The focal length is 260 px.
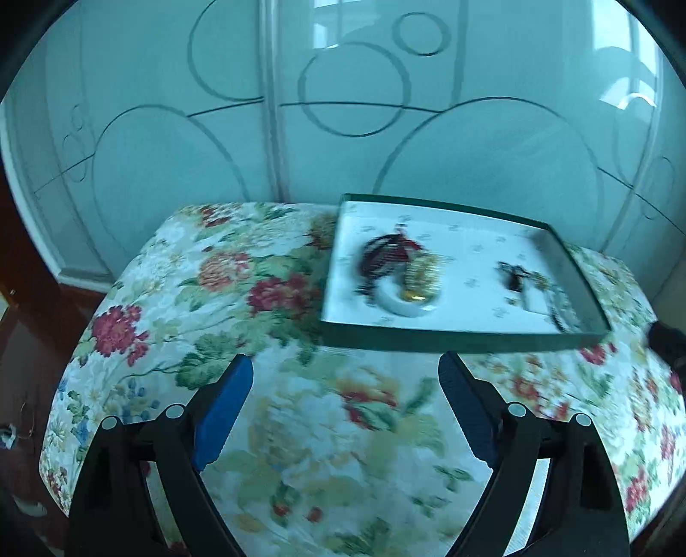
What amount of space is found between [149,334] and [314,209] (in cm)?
27.4

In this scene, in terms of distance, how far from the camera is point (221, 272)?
0.28m

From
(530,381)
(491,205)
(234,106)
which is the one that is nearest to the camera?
(530,381)

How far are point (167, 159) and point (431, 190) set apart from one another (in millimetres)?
478

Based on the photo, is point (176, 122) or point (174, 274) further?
point (176, 122)

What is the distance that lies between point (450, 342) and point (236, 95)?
427 millimetres

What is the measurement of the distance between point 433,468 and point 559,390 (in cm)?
15.1

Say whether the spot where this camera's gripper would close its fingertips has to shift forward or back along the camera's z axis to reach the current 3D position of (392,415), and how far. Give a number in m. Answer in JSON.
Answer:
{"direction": "forward", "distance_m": 0.046}

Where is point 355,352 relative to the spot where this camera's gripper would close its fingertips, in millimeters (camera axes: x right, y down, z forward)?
(8, 20, 83)

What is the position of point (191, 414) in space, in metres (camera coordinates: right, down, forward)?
(-0.051, 0.042, 0.068)

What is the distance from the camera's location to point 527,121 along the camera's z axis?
0.27 m

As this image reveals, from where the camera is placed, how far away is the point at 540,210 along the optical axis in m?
0.36

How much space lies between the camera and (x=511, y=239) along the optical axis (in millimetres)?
334

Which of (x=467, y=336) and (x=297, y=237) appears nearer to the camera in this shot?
(x=467, y=336)

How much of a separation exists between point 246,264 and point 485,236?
322mm

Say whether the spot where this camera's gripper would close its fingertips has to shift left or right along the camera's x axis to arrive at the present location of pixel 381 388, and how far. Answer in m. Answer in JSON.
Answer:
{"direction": "right", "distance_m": 0.028}

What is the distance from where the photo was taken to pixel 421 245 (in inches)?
12.36

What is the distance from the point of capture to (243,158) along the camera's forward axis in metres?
0.37

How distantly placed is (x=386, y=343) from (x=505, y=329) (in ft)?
0.43

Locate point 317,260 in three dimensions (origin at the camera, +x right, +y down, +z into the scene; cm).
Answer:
(-3.1, -2.9, 29.2)

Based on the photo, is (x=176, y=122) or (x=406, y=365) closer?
(x=406, y=365)

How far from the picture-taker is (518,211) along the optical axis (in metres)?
0.38

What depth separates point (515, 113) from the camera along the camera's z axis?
0.26 meters

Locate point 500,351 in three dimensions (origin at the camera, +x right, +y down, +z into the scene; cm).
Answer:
(14.2, 6.0, 20.7)

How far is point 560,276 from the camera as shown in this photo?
11.18 inches

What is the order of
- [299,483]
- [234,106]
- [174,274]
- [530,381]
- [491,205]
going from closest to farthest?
[299,483] → [530,381] → [174,274] → [234,106] → [491,205]

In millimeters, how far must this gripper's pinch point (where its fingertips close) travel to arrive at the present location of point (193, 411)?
79
